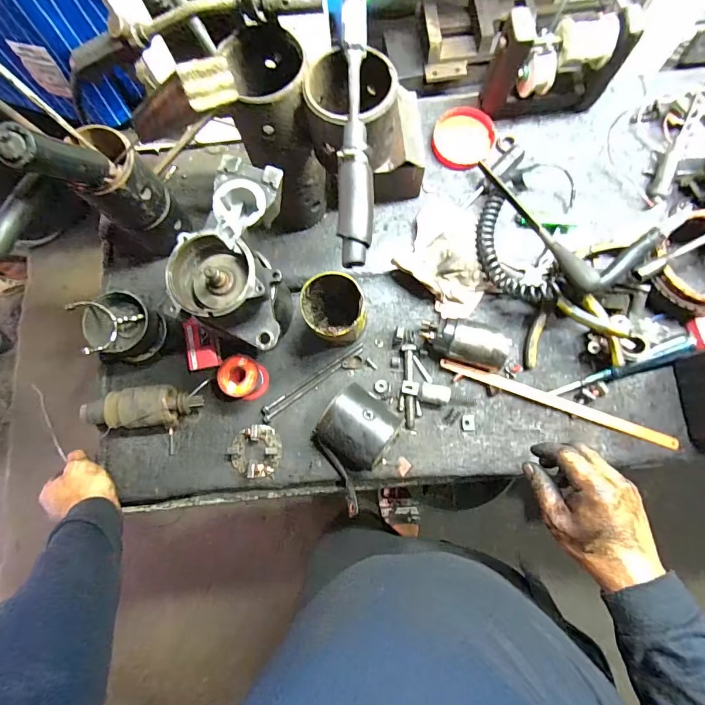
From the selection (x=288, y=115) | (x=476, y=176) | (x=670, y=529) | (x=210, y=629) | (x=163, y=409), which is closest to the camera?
(x=288, y=115)

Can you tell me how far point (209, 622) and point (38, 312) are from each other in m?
1.098

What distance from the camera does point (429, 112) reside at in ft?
1.947

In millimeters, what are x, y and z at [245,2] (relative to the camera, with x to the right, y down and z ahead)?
(-96, -312, 352)

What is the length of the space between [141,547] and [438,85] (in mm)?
1344

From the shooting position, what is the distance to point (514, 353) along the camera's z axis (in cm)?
54.0

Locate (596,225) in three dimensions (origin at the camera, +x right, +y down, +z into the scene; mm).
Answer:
(340, -176, 549)

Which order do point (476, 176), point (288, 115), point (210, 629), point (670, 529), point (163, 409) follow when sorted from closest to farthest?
point (288, 115), point (163, 409), point (476, 176), point (210, 629), point (670, 529)

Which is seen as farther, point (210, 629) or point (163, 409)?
point (210, 629)

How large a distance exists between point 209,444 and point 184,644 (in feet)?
2.968

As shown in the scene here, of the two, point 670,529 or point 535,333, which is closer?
point 535,333

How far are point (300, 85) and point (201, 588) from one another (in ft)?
4.086

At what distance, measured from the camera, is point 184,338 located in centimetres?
54.3

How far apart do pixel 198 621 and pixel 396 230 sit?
117.4cm

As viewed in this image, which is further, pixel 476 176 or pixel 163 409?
pixel 476 176

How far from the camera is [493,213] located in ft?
1.812

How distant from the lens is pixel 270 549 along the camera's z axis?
45.61 inches

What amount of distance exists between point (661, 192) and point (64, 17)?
94.8cm

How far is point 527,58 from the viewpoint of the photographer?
0.504 m

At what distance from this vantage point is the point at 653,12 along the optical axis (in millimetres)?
618

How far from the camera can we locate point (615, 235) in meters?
0.536

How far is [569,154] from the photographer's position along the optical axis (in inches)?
22.74

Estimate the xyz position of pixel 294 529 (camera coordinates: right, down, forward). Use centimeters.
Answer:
(-17.3, 52.7, 117.5)
